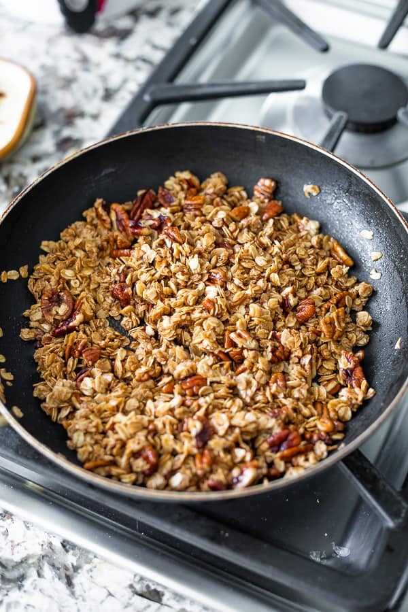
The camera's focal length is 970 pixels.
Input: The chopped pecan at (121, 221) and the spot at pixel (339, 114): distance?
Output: 6.6 inches.
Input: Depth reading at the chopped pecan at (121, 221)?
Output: 25.1 inches.
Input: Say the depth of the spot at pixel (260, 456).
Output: 21.2 inches.
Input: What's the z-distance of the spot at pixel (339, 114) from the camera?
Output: 26.4 inches.
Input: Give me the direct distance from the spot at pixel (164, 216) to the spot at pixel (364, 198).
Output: 5.1 inches.
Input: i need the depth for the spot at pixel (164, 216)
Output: 25.0 inches.
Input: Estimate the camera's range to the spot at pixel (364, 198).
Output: 24.3 inches.
